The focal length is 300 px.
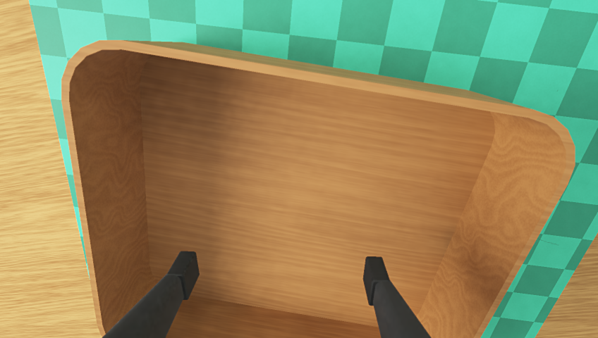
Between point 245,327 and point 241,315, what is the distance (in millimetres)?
10

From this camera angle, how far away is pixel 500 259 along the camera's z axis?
0.443 feet

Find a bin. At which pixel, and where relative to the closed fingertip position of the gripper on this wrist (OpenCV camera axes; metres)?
(300, 189), offset (0.009, -0.032, 0.038)

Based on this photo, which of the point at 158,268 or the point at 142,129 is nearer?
the point at 142,129

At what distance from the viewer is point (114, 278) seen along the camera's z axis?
161 millimetres

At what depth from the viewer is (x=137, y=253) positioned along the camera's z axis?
7.17 inches

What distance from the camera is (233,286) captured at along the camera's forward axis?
8.01 inches

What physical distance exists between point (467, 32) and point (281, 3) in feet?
0.290

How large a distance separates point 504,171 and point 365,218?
2.91 inches

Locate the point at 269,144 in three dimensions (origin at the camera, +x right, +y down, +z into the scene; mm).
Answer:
(-16, -13, 162)

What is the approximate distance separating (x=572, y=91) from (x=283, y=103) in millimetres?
143

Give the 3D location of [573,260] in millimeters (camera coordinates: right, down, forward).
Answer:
(169, 57, 182)

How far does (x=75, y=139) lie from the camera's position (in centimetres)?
11.7

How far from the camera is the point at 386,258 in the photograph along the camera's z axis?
0.612ft

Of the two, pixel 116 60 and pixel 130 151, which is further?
pixel 130 151

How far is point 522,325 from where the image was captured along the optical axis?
0.671 ft

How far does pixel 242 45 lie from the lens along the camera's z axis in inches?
5.77
